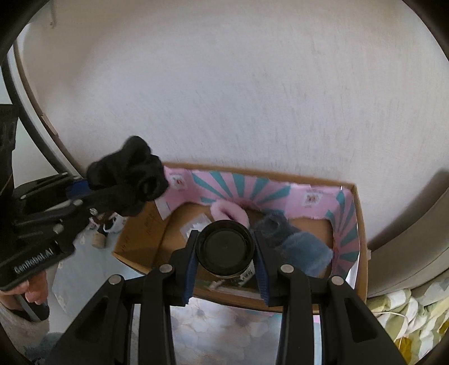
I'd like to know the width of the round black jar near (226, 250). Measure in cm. 3.5 cm
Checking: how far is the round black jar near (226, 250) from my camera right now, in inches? 3.8 in
